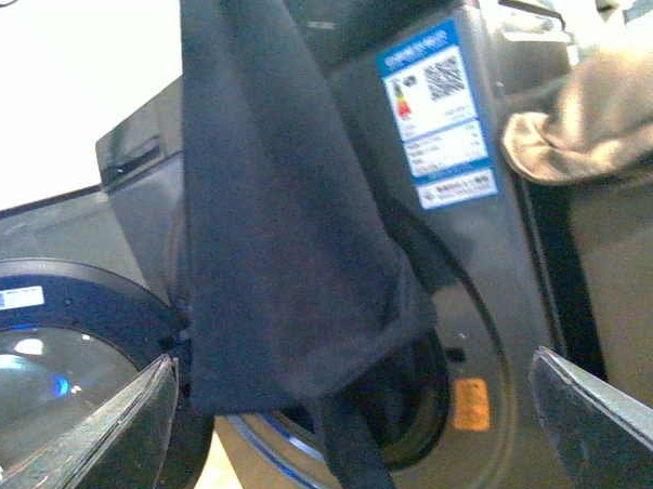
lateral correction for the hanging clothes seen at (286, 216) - Left.
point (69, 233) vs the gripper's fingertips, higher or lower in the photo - Higher.
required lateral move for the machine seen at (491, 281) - Right.
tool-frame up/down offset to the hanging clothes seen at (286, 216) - Down 50 mm.
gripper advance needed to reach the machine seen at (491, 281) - 221 mm.
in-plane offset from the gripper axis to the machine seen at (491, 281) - Right 141 mm / down 117 mm.
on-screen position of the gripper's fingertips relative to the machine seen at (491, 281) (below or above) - Below.
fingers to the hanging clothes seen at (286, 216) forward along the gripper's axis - 196 mm.
